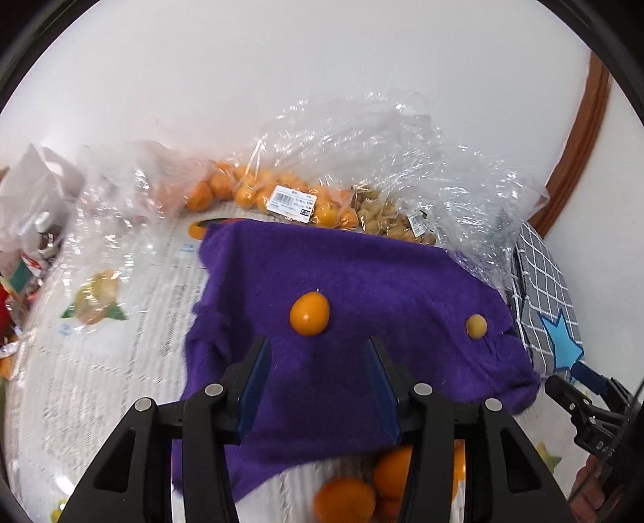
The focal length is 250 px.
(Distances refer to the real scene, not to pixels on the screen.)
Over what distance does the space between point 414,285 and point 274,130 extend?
27.1 centimetres

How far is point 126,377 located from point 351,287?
23.3 centimetres

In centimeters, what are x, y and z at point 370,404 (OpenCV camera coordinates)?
(4.2, 10.1, 17.9)

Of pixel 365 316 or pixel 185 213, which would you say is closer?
pixel 365 316

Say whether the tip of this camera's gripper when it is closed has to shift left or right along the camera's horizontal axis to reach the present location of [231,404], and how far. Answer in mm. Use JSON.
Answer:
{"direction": "left", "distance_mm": 28}

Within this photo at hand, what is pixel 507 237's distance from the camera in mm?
288

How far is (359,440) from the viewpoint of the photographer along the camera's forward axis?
0.434 ft

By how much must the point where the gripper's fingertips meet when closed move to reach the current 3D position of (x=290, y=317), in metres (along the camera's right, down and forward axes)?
(-0.022, -0.004, 0.070)

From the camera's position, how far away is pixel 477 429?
5.7 centimetres

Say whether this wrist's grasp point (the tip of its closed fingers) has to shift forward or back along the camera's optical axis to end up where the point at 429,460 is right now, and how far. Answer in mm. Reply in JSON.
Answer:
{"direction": "back", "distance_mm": 85}

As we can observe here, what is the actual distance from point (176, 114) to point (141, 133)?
7.5 cm

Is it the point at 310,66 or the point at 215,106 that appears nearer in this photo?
the point at 310,66

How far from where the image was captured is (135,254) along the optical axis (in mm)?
203

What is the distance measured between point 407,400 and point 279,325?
0.500 feet

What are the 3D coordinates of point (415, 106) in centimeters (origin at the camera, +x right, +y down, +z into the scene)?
(16.0, -28.4, 31.1)

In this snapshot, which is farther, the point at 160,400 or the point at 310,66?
the point at 310,66

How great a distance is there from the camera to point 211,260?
0.222 meters

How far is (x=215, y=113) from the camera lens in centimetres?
29.3

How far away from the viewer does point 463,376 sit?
0.210 meters

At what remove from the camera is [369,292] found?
0.260m

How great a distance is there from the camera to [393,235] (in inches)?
12.48

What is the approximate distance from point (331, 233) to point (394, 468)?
22.5 centimetres

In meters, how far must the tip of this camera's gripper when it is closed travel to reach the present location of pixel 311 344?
0.077

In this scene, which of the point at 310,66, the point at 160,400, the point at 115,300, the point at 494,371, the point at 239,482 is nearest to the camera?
the point at 239,482

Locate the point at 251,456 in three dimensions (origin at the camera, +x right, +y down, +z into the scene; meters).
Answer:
(-0.038, 0.100, 0.111)

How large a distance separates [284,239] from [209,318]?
0.407ft

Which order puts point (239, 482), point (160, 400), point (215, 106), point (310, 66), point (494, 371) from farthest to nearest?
1. point (215, 106)
2. point (310, 66)
3. point (494, 371)
4. point (160, 400)
5. point (239, 482)
